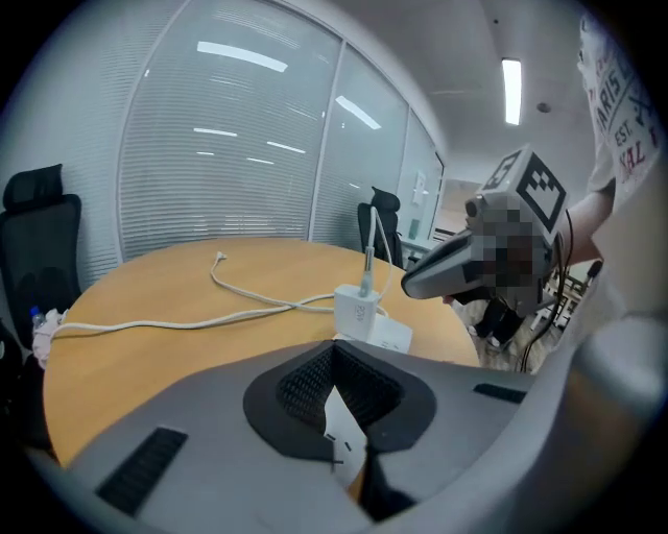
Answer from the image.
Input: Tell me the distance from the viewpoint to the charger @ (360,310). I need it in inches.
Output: about 6.7 inches
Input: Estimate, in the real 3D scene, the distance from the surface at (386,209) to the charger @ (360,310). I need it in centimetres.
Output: about 117.6 centimetres
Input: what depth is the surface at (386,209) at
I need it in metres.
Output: about 1.167 metres
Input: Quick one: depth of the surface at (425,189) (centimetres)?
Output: about 219.1 centimetres
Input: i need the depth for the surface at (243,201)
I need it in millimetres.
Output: about 722 millimetres
